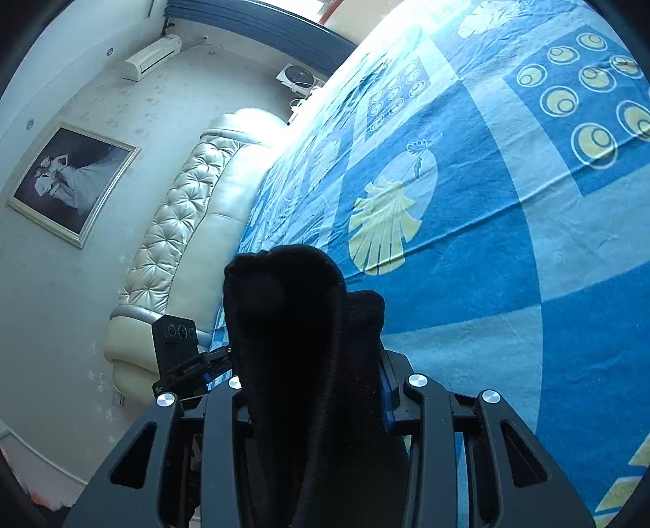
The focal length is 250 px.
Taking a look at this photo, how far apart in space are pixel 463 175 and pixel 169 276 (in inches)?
50.09

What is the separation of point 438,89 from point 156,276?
1.310 meters

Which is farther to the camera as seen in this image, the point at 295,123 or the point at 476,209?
the point at 295,123

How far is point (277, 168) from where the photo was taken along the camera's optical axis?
121.7cm

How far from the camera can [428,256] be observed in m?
0.171

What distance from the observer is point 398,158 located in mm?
250

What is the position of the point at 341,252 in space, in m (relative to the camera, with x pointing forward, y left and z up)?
(0.285, -0.015, 0.023)

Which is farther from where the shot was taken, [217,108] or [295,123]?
[217,108]

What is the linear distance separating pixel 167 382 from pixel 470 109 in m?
0.453

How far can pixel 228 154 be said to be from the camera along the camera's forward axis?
139.7 centimetres

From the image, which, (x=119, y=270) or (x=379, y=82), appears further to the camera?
(x=119, y=270)

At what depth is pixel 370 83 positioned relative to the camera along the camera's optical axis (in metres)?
0.447

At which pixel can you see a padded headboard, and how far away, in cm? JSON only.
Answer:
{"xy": [183, 228], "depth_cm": 116.7}

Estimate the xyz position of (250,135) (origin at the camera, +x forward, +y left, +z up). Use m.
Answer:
(1.455, 0.539, 0.931)

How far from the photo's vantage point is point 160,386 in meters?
0.255

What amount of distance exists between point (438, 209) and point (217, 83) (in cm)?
278.9

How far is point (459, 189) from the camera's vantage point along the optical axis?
0.528 ft

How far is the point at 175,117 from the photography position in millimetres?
1515
